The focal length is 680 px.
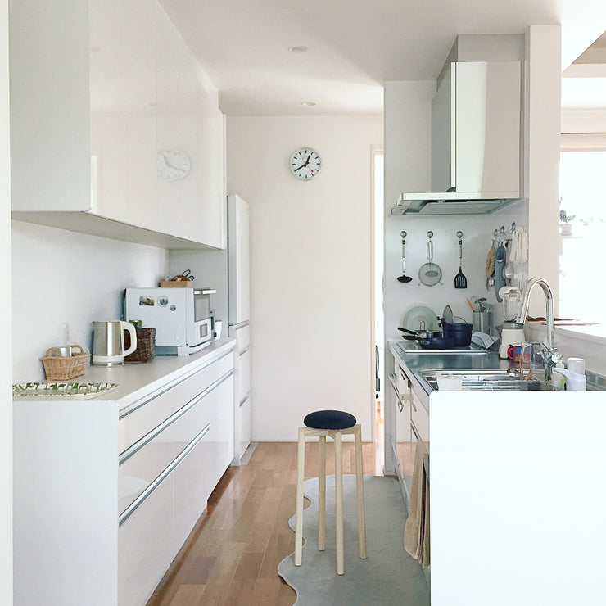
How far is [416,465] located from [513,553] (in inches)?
28.9

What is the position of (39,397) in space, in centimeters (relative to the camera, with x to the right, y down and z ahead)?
(-85, 30, 220)

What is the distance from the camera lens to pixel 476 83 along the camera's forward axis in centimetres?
358

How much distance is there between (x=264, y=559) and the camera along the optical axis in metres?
3.09

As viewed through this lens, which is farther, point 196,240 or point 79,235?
point 196,240

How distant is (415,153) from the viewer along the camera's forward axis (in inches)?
174

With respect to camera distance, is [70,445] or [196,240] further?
[196,240]

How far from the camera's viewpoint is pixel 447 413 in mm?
1861

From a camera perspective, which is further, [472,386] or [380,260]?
[380,260]

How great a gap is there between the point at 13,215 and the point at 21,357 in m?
0.53

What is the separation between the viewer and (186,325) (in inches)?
141

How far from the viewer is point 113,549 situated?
2.15 meters

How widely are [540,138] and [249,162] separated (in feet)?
8.26

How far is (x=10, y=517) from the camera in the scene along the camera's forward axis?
161cm

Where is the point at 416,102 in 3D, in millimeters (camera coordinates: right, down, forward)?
(735, -1297, 4434)

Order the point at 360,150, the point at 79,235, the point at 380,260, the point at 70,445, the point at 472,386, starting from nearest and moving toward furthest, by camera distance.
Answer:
the point at 70,445 → the point at 472,386 → the point at 79,235 → the point at 360,150 → the point at 380,260

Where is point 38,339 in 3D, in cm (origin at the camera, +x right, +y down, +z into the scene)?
(-103, 14, 267)

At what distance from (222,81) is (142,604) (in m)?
3.19

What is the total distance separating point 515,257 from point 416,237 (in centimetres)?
92

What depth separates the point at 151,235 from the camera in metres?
3.32

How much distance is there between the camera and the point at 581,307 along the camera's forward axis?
5.46m

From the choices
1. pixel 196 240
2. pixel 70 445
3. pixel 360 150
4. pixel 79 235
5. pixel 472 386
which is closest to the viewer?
pixel 70 445

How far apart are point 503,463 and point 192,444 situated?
176 centimetres
